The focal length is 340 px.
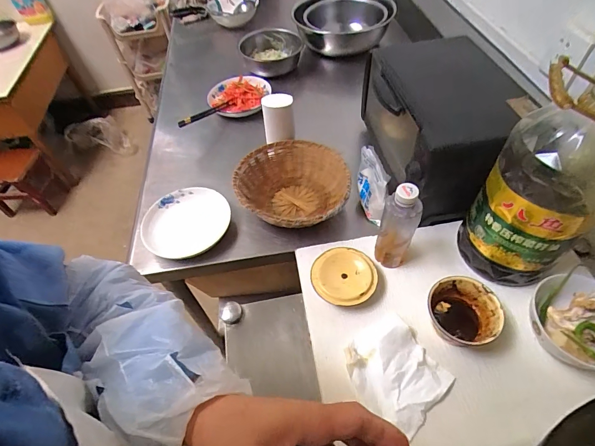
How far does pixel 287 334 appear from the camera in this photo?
59.2 cm

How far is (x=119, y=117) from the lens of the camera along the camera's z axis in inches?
76.60

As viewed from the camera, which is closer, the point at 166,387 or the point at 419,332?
the point at 166,387

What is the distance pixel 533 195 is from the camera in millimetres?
436

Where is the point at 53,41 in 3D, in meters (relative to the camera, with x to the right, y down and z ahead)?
(-1.435, -1.067, 2.015)

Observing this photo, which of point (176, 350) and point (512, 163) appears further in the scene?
point (512, 163)

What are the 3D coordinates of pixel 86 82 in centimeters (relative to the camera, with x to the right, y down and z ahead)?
(-136.7, -90.9, 222.7)

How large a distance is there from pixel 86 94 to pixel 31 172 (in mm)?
576

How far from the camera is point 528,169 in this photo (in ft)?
1.422

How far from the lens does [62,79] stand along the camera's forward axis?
6.863 ft

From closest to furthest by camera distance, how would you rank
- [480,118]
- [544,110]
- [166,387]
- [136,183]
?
[166,387], [544,110], [480,118], [136,183]

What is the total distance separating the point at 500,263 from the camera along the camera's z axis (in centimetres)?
55.5

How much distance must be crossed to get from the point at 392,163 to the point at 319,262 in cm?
34.0

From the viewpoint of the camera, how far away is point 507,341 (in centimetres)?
54.3

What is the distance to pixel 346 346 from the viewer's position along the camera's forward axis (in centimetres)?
54.8

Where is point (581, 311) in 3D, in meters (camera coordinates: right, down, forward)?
(0.421, 0.131, 0.509)

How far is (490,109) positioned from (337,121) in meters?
0.395

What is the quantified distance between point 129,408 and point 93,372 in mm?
49

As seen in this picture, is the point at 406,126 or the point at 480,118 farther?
the point at 480,118

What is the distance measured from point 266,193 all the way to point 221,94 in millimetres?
378

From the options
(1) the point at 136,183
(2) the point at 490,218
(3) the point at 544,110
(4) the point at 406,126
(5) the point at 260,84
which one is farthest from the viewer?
(1) the point at 136,183

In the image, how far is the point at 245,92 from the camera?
971mm

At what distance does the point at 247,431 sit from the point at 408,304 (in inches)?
17.00
